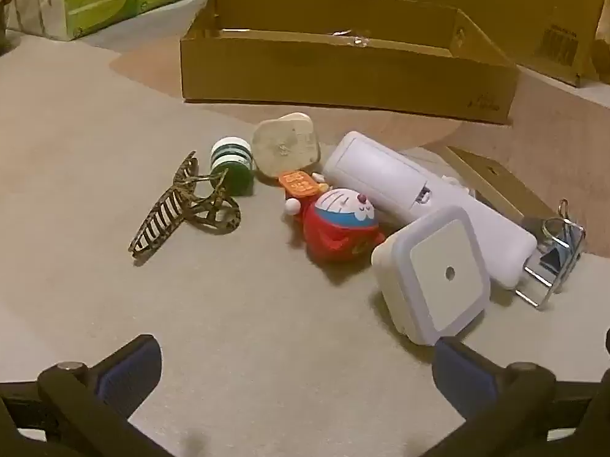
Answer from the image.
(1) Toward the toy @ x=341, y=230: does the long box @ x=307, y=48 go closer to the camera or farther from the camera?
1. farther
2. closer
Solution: 2. closer
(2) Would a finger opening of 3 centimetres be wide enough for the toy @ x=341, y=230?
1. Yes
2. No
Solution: 2. No
